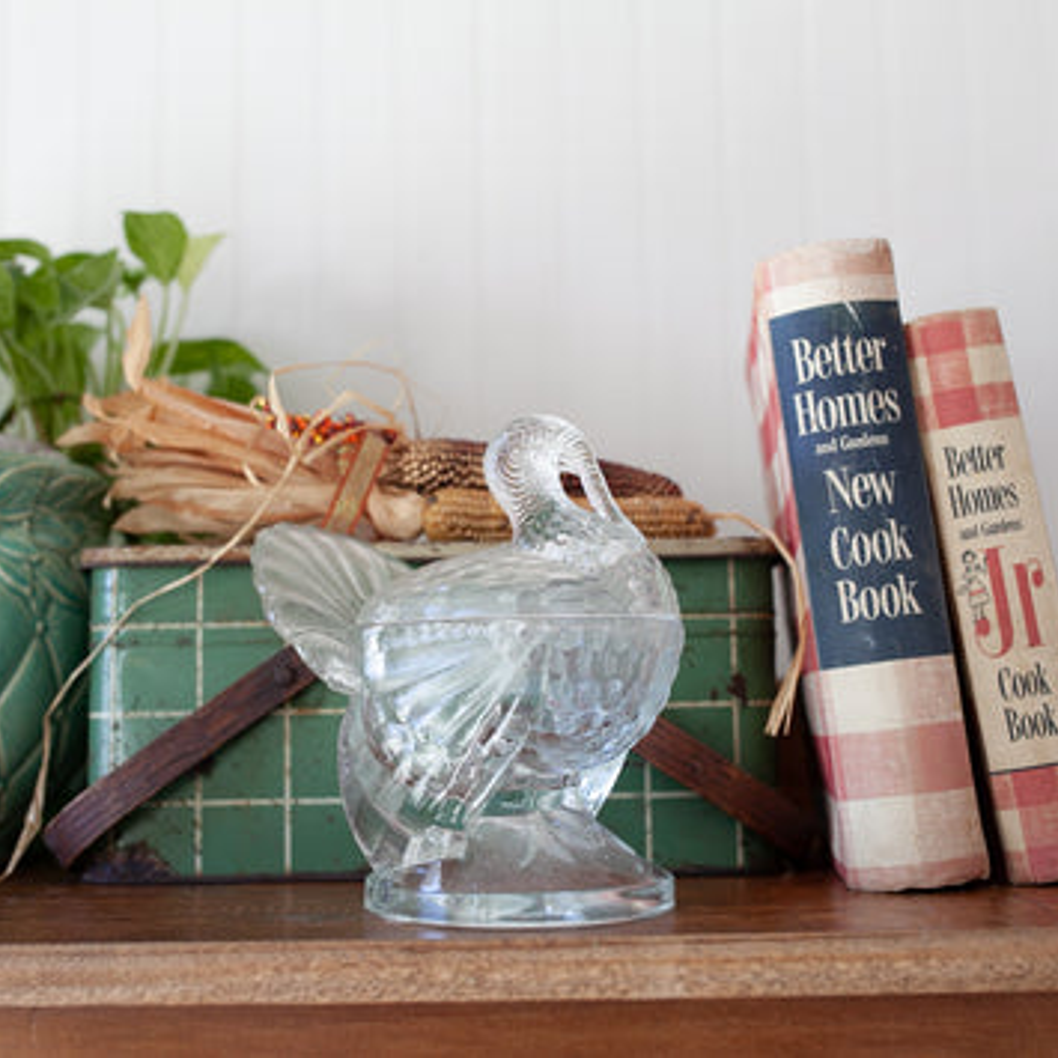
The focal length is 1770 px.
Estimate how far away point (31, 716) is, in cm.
76.8
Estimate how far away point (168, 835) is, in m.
0.729
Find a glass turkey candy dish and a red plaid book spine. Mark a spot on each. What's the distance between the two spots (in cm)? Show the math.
Glass turkey candy dish: pixel (490, 695), depth ≈ 60.3 cm
Red plaid book spine: pixel (862, 564), depth ≈ 67.8 cm
Offset across the image ≈ 14.7 cm
Depth offset = 67.8 - 60.3 = 7.5 cm
Total distance = √(offset across the image² + depth offset²) = √(14.7² + 7.5²) = 16.5 cm
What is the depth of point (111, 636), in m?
0.741
